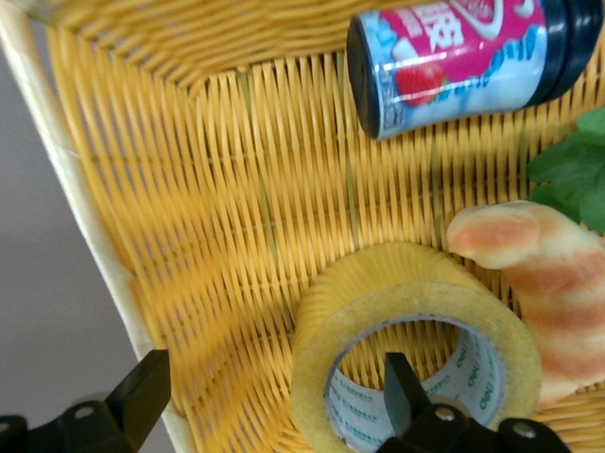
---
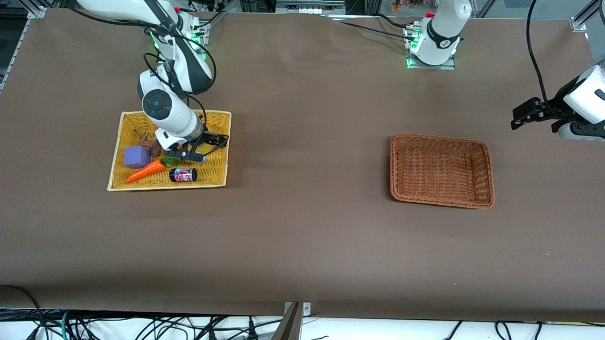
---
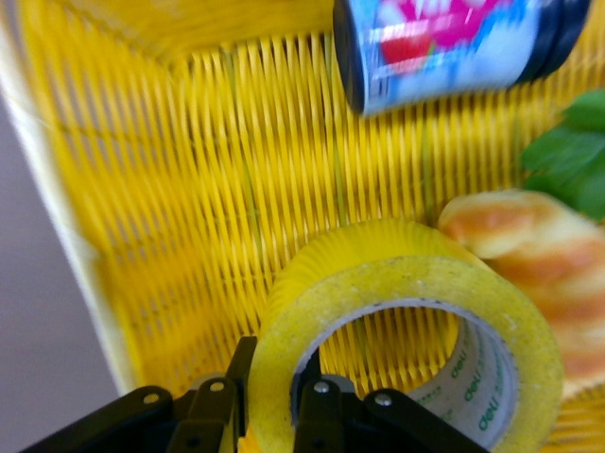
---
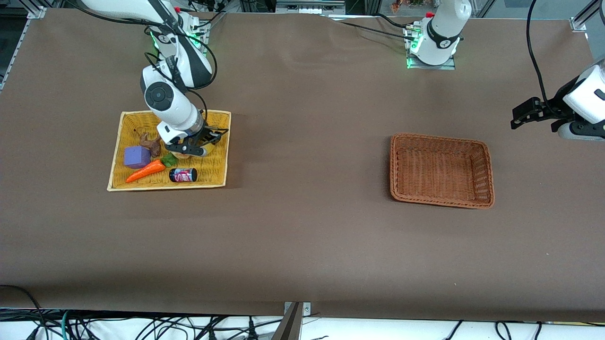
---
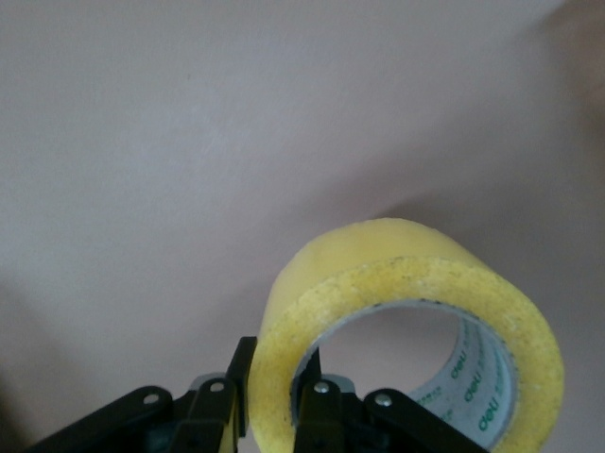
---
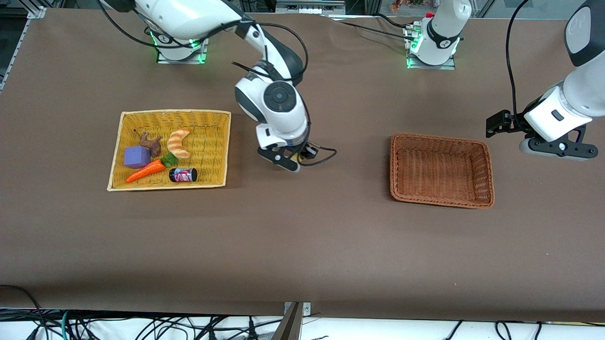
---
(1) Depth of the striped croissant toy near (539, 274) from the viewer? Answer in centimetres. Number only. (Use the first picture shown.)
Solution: 16.5
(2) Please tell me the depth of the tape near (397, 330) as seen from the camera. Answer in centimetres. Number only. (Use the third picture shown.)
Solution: 19.9
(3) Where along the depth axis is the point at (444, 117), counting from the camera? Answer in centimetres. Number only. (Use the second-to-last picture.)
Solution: 25.2
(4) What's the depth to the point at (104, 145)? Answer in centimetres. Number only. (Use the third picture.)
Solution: 14.3
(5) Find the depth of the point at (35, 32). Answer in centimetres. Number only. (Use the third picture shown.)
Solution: 12.1
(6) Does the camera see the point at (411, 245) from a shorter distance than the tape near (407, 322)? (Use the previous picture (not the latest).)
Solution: yes
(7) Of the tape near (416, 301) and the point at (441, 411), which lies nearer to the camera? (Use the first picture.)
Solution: point at (441, 411)
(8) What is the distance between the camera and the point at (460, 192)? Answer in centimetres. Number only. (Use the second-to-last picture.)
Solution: 26.1
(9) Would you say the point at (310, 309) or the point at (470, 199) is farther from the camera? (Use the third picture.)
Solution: point at (470, 199)
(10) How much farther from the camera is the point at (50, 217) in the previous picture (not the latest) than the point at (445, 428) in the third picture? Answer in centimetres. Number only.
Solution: 20.0
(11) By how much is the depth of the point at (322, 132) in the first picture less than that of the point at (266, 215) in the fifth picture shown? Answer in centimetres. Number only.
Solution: 9.7
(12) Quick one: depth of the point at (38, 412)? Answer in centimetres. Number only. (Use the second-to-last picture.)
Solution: 33.5
